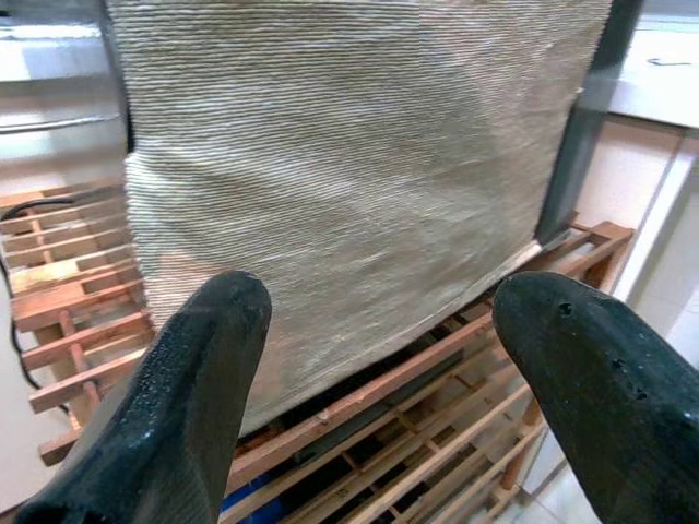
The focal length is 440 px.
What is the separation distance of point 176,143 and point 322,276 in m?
0.098

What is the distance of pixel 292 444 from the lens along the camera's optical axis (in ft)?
0.874

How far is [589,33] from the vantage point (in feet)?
0.996

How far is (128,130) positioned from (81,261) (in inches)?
12.02

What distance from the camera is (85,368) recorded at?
1.013ft

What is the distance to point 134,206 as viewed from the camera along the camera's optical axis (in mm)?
179

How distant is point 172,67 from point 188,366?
0.133 meters

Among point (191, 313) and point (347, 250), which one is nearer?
point (191, 313)

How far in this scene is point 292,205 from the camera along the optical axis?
0.202 meters

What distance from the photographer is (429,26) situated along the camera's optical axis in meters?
0.205

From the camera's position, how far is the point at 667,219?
51.3cm

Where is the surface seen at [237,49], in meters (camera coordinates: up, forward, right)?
(0.077, 0.163, -0.041)

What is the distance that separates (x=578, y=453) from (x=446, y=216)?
0.211 m

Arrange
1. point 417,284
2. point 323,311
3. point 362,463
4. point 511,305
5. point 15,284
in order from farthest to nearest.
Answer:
point 362,463
point 15,284
point 417,284
point 323,311
point 511,305

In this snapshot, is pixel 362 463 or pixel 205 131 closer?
pixel 205 131

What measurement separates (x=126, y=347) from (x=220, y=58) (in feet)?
0.901

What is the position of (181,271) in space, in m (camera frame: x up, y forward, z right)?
(-0.007, 0.191, -0.073)

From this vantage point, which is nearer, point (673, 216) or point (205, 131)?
point (205, 131)

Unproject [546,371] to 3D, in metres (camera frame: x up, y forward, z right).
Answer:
(-0.023, 0.085, 0.039)

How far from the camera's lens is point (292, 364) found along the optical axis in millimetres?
244

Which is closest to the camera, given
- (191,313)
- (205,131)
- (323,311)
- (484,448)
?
(191,313)

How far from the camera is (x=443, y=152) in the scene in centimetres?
25.1

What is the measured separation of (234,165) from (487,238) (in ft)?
0.699
